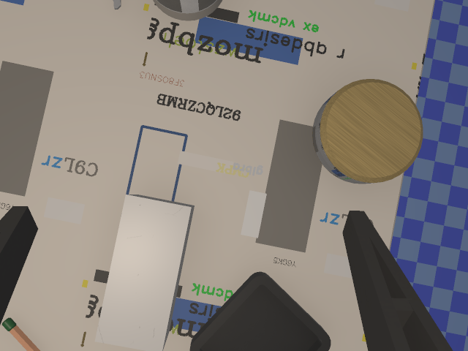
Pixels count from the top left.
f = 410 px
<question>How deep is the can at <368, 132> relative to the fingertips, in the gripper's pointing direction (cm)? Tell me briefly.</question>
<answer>19.0 centimetres forward.</answer>
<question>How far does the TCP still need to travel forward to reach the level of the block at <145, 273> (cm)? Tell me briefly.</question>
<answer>9.9 centimetres more.</answer>
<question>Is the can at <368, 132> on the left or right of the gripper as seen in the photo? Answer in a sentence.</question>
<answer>I'm going with right.</answer>
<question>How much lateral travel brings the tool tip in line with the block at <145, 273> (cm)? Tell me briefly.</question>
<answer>Just about 5.3 centimetres left.</answer>
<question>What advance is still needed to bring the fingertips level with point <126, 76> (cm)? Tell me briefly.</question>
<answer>Roughly 24.6 centimetres.</answer>
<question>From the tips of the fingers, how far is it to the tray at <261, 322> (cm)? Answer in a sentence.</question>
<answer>It measures 26.4 centimetres.</answer>
